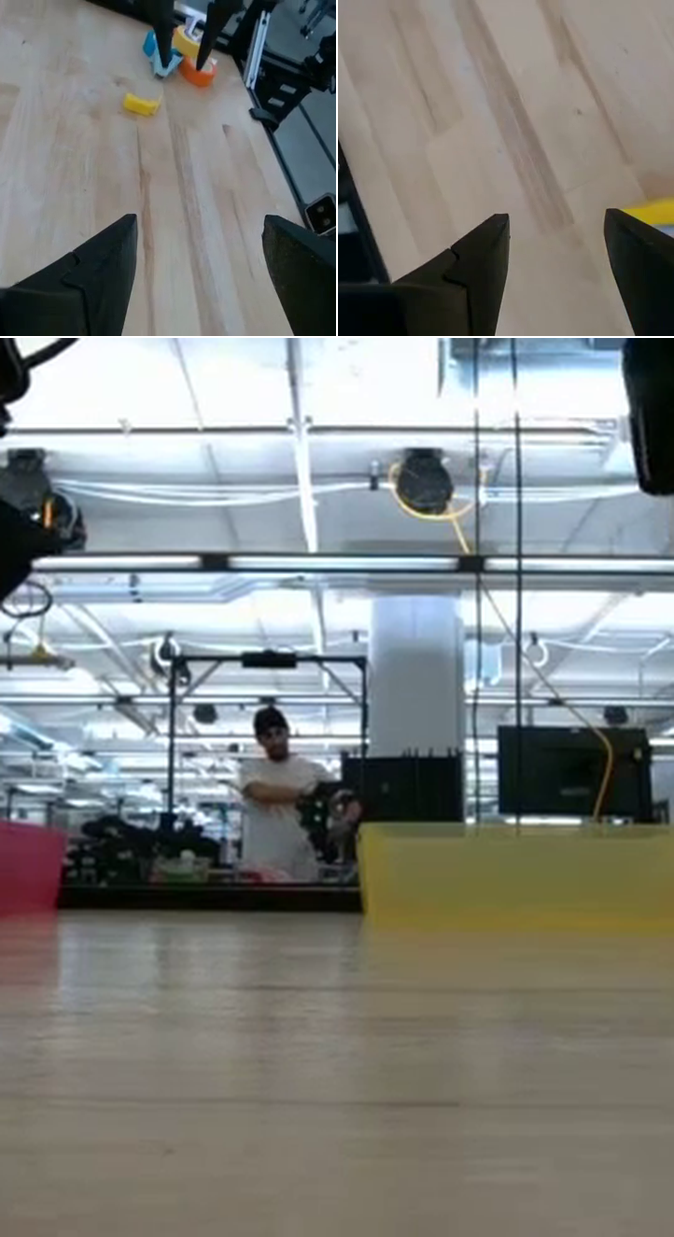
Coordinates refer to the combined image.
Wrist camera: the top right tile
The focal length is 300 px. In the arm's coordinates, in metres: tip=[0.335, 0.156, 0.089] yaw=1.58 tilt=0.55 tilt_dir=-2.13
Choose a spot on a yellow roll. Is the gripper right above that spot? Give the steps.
Yellow roll: pixel (659, 212)
Where the gripper would land: (610, 190)
Error right in the picture: about 0.029 m
Error up in the picture: about -0.009 m
Picture right, in the arm's axes = (cos(yaw), sin(yaw)) = (cos(1.58), sin(1.58)) = (-0.009, 1.000)
Picture up, in the arm's axes = (-sin(yaw), cos(yaw)) = (-1.000, -0.009)
Move = error right * picture right + error up * picture up = 0.029 * (-0.009, 1.000) + (-0.009) * (-1.000, -0.009) = (0.009, 0.029) m
New position = tip + move = (0.335, 0.156) + (0.009, 0.029) = (0.344, 0.185) m
Distance to move = sqrt(0.009^2 + 0.029^2) = 0.030 m
Lined up (within 0.02 m)? 0.030 >= 0.02, so no
